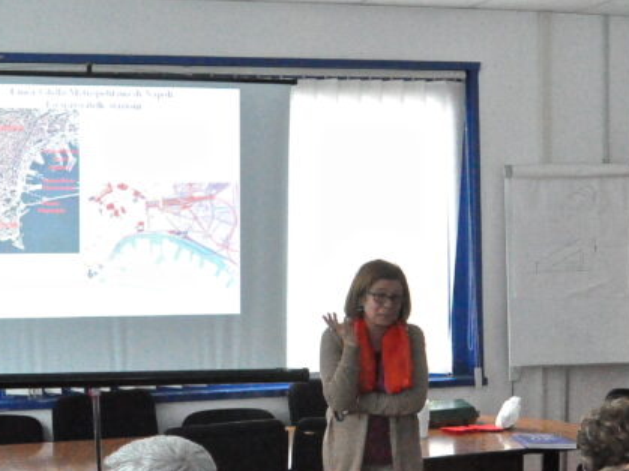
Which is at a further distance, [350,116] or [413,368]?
[350,116]

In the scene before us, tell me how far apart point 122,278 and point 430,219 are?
69.6 inches

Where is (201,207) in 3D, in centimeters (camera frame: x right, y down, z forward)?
(-60, -15, 640)

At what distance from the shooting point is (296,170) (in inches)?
259

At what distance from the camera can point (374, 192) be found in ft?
22.0

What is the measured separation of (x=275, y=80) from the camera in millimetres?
6487

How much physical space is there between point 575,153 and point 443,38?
1034 millimetres

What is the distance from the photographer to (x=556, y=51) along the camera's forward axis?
7.00 m

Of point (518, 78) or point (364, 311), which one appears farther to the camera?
point (518, 78)

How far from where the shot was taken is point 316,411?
5974mm

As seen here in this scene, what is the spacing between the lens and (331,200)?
663cm

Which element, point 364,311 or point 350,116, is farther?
point 350,116

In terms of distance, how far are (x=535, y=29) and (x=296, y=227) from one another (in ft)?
5.91

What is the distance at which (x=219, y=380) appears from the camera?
150 inches

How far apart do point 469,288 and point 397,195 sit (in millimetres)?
669

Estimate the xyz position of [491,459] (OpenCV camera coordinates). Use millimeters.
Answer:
(789, 1000, 5310)

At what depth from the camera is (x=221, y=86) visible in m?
6.43

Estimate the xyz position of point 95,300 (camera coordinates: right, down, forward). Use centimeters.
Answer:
(-114, 34, 624)

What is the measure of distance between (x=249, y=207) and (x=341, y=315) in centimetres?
81

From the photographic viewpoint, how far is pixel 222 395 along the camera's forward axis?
20.9 feet

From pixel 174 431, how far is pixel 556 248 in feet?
8.67
